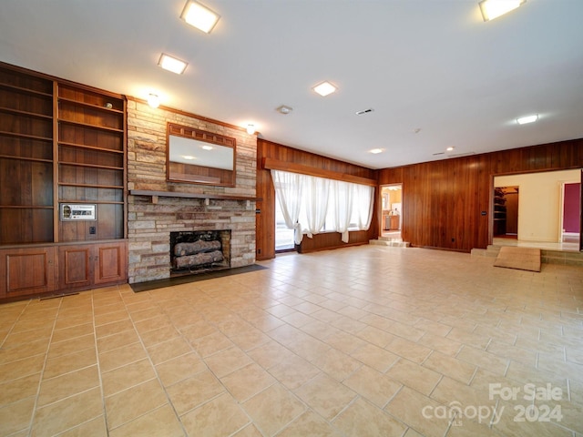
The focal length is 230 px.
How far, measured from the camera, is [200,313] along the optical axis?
2658mm

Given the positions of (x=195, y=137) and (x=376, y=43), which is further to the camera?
(x=195, y=137)

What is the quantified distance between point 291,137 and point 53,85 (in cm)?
396

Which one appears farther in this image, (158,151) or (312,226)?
(312,226)

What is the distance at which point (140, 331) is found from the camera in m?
2.25

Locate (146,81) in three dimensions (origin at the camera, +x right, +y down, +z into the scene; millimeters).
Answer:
(-2006, -1893, 3238)

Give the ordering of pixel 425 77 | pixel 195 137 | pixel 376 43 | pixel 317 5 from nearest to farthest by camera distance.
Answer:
1. pixel 317 5
2. pixel 376 43
3. pixel 425 77
4. pixel 195 137

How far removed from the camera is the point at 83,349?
1961 mm

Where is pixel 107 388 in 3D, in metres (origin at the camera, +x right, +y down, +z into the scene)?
(-1.20, 1.11, 1.53)

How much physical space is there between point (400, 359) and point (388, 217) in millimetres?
11125

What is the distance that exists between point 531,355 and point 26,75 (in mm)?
6349

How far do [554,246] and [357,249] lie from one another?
5109 millimetres

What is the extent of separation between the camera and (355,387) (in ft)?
5.08

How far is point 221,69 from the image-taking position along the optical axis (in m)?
2.94

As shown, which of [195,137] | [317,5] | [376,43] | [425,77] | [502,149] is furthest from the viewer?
[502,149]

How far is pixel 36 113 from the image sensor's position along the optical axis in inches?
127

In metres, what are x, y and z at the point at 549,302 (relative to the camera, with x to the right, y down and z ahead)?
(3.34, 1.09, 3.03)

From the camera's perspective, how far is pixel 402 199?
8.45 meters

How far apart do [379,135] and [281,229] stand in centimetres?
339

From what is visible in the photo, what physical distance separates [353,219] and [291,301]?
5.90 m

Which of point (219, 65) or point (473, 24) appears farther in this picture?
point (219, 65)

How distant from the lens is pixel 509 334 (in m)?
2.22

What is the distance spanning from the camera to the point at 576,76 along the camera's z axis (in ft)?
9.62
